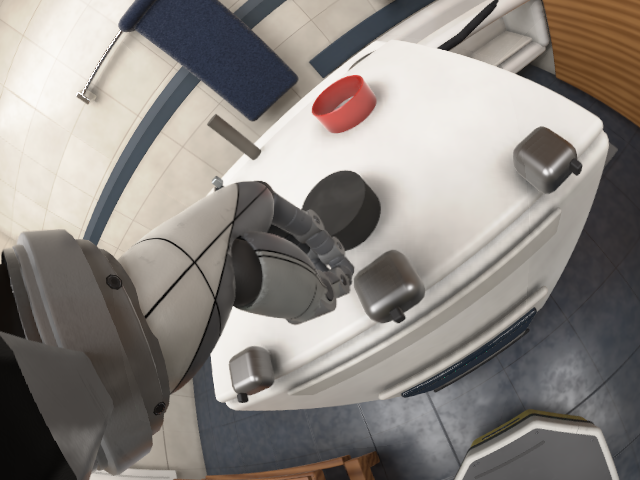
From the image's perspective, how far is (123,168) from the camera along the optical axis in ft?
3.74

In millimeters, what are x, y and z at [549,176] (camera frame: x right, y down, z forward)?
(175, -48, 146)

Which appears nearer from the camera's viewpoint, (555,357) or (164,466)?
(555,357)

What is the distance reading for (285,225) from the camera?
0.16m

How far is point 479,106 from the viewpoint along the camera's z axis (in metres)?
0.25

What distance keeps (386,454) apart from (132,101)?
1.94 metres

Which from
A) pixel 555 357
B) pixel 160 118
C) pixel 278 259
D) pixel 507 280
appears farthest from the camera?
pixel 160 118

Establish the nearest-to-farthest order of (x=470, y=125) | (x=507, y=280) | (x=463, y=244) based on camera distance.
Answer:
(x=463, y=244) < (x=470, y=125) < (x=507, y=280)

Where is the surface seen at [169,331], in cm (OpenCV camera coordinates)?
(-3.5, 2.1, 5.2)

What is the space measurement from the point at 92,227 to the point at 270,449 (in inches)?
67.68

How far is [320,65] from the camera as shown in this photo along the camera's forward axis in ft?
3.65

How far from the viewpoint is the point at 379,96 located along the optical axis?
37.4 centimetres

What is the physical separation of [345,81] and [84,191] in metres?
1.60

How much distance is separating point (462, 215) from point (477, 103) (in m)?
0.16

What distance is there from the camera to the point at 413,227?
245 millimetres

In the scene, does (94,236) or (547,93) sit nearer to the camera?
(547,93)

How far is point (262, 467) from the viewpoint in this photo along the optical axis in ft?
3.58

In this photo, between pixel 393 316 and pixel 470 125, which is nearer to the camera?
pixel 393 316

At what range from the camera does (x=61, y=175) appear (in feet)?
3.24

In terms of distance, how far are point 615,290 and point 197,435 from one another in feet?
8.40

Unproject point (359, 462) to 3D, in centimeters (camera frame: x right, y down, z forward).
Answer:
(13.3, 74.8, 67.0)

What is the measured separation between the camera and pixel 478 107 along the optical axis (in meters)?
0.25

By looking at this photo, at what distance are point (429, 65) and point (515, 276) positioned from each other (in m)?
0.34
